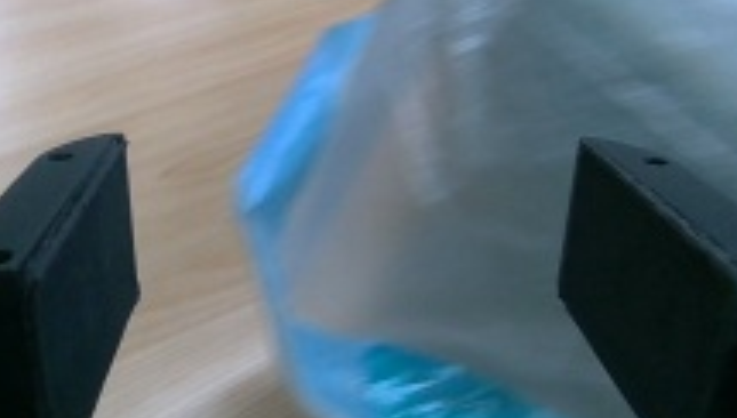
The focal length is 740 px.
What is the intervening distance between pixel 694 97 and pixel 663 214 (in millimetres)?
56

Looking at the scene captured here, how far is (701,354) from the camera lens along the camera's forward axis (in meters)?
0.082

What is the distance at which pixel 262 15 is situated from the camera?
0.482 meters

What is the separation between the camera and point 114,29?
426 millimetres

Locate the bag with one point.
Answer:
(694,22)

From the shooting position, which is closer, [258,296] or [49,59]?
[258,296]

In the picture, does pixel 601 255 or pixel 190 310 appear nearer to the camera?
pixel 601 255

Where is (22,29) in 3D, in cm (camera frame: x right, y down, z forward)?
(-19.4, -10.1, 40.1)

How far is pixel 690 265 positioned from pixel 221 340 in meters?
0.235

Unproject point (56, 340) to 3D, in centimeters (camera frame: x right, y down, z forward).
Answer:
(-3.4, 1.4, 7.7)

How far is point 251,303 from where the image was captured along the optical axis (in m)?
0.312

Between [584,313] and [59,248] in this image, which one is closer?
[59,248]

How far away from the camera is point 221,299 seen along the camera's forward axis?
1.013 ft

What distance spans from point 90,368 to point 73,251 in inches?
0.62

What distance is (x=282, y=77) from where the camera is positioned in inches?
17.21

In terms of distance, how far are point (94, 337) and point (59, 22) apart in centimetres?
37.9

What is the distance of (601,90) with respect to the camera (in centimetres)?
14.5

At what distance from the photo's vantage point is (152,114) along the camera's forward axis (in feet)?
1.246
